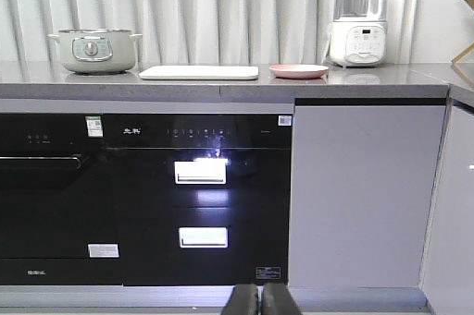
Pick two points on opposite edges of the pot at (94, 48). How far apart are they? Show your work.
Real size ~ 13.4 cm
Edge pixels: (94, 29), (94, 72)
Size in the image = 72 - 29 = 43 px
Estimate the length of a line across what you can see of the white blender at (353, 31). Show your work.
Real size ~ 20.0 cm
Edge pixels: (331, 31), (385, 31)
Size in the image = 385 - 331 = 54 px
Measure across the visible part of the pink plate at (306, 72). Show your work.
Real size ~ 16.7 cm
Edge pixels: (273, 72), (326, 72)
Size in the image = 326 - 273 = 53 px
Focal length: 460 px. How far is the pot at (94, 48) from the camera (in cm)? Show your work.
Distance from the camera = focal length * real size / size in the image = 460 * 13.4 / 43 = 143.3 cm
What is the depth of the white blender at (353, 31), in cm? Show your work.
Distance from the camera = focal length * real size / size in the image = 460 * 20.0 / 54 = 170.4 cm
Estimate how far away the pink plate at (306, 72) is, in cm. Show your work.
Distance from the camera = focal length * real size / size in the image = 460 * 16.7 / 53 = 144.9 cm
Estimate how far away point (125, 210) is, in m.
1.525
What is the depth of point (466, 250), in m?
1.255
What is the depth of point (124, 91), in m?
1.368
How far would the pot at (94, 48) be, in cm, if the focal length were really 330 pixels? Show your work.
Distance from the camera = focal length * real size / size in the image = 330 * 13.4 / 43 = 102.8 cm
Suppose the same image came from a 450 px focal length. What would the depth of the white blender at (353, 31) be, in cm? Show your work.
Distance from the camera = focal length * real size / size in the image = 450 * 20.0 / 54 = 166.7 cm
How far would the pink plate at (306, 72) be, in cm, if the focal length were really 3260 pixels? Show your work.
Distance from the camera = focal length * real size / size in the image = 3260 * 16.7 / 53 = 1027.2 cm
